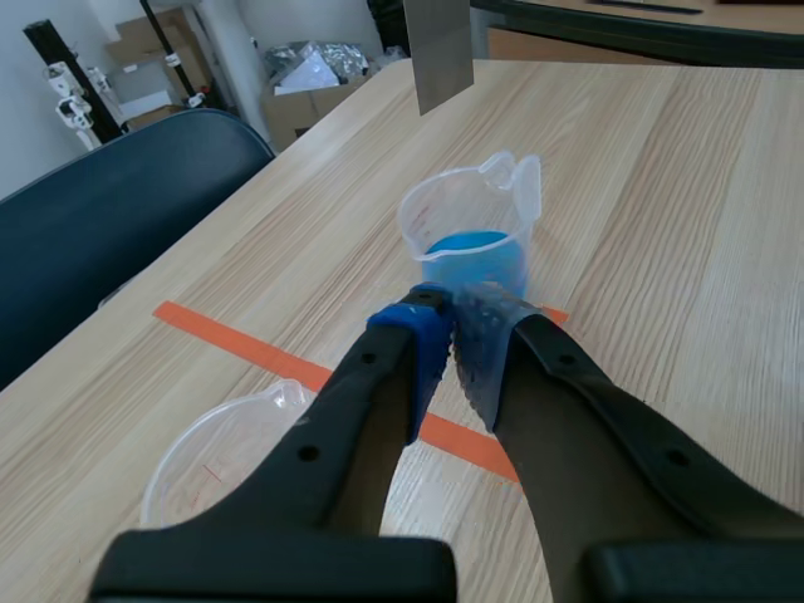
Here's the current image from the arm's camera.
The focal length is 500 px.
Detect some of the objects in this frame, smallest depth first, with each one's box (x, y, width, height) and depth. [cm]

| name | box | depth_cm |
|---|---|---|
| clear plastic measuring cup | [141, 379, 172, 149] | 25.4 |
| orange tape strip | [153, 302, 415, 180] | 29.9 |
| clear plastic measuring cup | [397, 151, 144, 145] | 38.4 |
| dark blue chair | [0, 109, 274, 280] | 52.5 |
| cardboard box | [127, 106, 58, 25] | 192.2 |
| cardboard box | [117, 8, 95, 75] | 207.2 |
| cardboard box | [106, 28, 105, 67] | 208.7 |
| cardboard box | [261, 78, 106, 73] | 209.6 |

